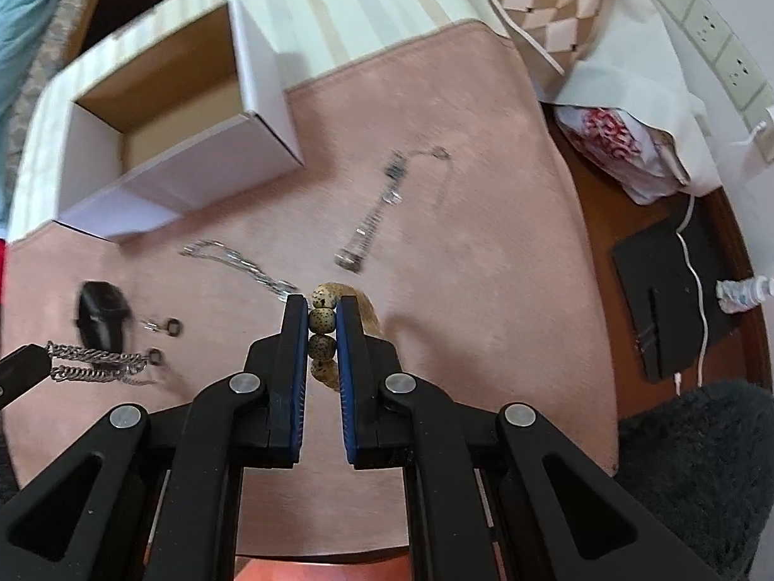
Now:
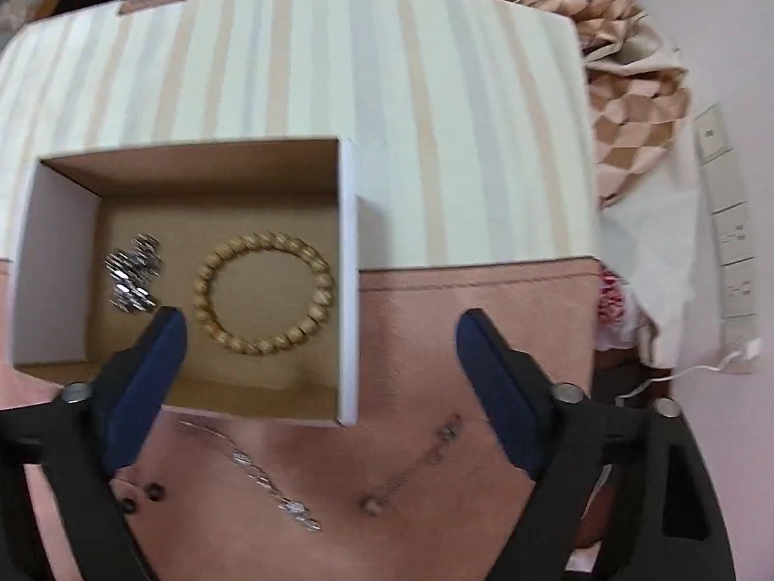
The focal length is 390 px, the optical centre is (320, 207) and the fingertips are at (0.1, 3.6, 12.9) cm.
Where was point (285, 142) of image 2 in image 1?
[196, 22]
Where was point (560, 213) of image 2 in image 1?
[431, 2]
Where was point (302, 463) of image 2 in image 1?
[278, 239]
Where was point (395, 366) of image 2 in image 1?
[332, 136]
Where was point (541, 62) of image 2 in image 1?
out of view
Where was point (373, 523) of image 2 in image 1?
[360, 278]
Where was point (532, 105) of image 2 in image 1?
out of view
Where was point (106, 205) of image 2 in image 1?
[126, 136]
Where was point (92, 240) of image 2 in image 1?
[118, 159]
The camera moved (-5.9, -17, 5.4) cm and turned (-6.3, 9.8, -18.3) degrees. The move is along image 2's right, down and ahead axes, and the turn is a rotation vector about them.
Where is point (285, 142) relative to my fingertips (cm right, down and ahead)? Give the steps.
In image 1: (196, 22)
Lens distortion: too large to triangulate
Depth ≈ 17.2 cm
Right of the camera = (x - centre x) × depth / focal length = (285 - 320) × 17.2 / 390 = -1.5 cm
Down from the camera = (y - centre y) × depth / focal length = (142 - 207) × 17.2 / 390 = -2.9 cm
From the fingertips = (right, down, depth) - fingertips = (-1.5, -2.9, 17.2) - (0.1, 3.6, 12.9) = (-1.6, -6.5, 4.3) cm
If I closed now, would that point be between the fingertips? no
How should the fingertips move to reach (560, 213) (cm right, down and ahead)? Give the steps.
In image 1: (431, 2)
Lens distortion: too large to triangulate
Depth ≈ 22.1 cm
Right of the camera ≈ 15.7 cm
Down from the camera ≈ 0.4 cm
From the fingertips = (right, down, depth) - fingertips = (15.7, 0.4, 22.1) - (0.1, 3.6, 12.9) = (15.6, -3.2, 9.2) cm
If I closed now, would that point be between the fingertips? no
